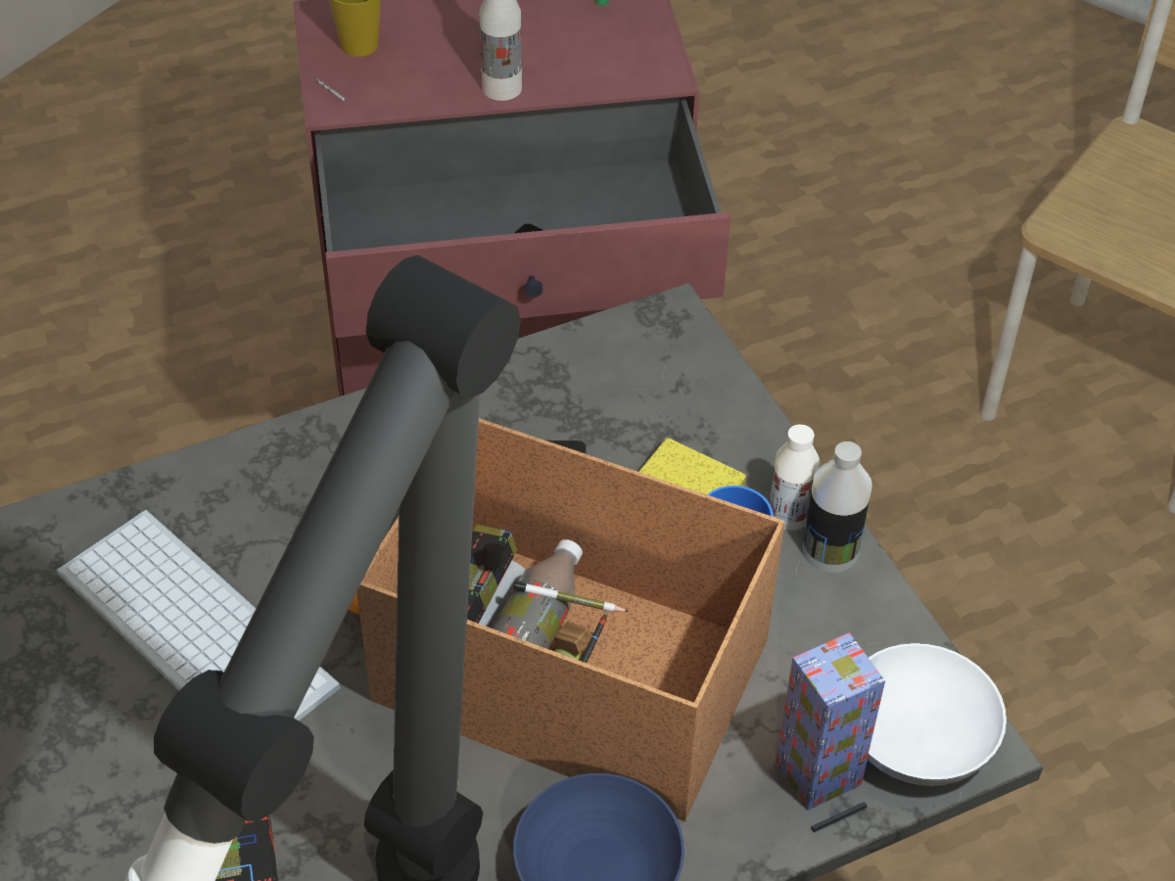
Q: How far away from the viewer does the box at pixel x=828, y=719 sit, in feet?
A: 6.2
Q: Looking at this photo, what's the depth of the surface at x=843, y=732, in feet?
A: 6.4
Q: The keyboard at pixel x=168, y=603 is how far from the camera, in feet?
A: 7.2
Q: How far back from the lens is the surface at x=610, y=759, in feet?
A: 6.5
